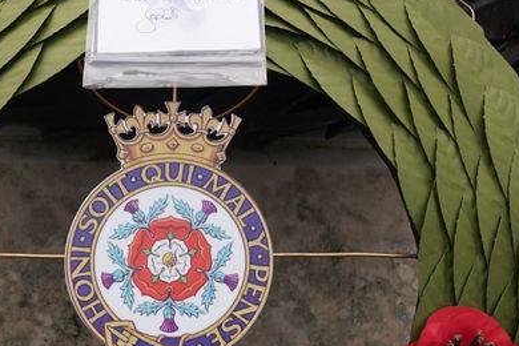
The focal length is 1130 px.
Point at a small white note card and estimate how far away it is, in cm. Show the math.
Pixel: (173, 23)
Edge pixels: (99, 5), (258, 4)
Size in the image = sqrt((258 - 99)^2 + (5 - 4)^2) = 159 px
Physical size: about 12.0 cm
Depth = focal length * physical size / size in the image = 1130 * 12.0 / 159 = 85.3 cm
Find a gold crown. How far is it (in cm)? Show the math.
Pixel: (172, 135)
Edge pixels: (112, 135), (233, 135)
Size in the image = 233 - 112 = 121 px
Physical size: about 8.9 cm
Depth = focal length * physical size / size in the image = 1130 * 8.9 / 121 = 83.1 cm
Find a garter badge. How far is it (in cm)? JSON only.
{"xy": [171, 248], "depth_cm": 80.6}
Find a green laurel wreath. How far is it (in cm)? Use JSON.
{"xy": [312, 39], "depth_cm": 83.7}
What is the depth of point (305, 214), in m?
1.071
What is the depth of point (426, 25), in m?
0.833
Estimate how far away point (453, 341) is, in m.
0.739
